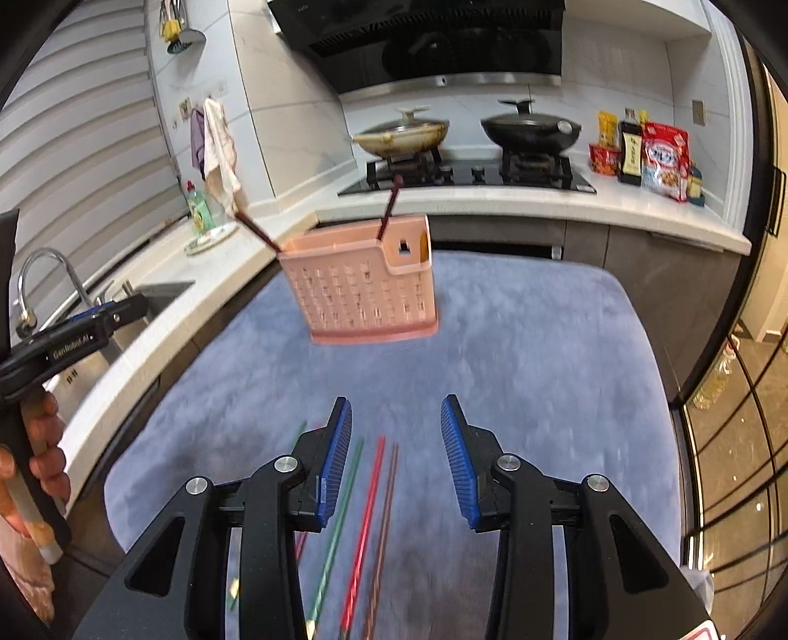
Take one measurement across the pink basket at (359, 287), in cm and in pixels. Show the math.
Actual size: about 16.3 cm
Edge pixels: (351, 223), (364, 342)
Size in the image = sqrt((364 - 351)^2 + (342 - 223)^2) = 120 px
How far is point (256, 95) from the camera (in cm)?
64.6
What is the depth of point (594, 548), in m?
0.04
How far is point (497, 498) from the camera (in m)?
0.07
